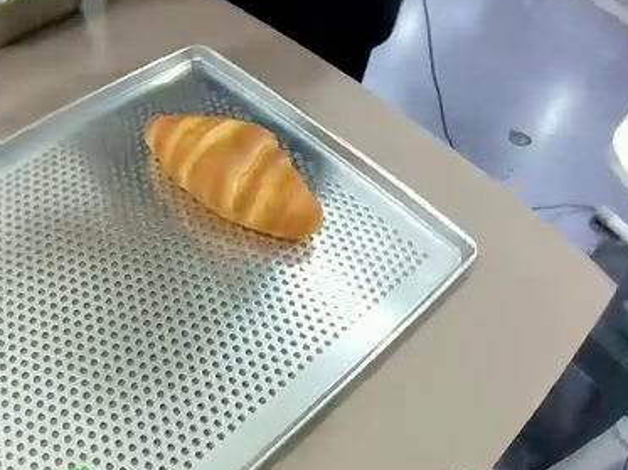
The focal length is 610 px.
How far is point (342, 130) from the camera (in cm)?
48.0
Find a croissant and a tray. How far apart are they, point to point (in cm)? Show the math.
Croissant: pixel (231, 164), depth ~ 38.5 cm
Tray: pixel (47, 315), depth ~ 36.4 cm
Offset across the image ~ 15.0 cm
Depth offset = 38.5 - 36.4 = 2.1 cm
Straight-line distance = sqrt(offset across the image**2 + depth offset**2) = sqrt(15.0**2 + 2.1**2) = 15.1 cm
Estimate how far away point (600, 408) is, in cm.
105.7
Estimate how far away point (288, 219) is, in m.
0.390
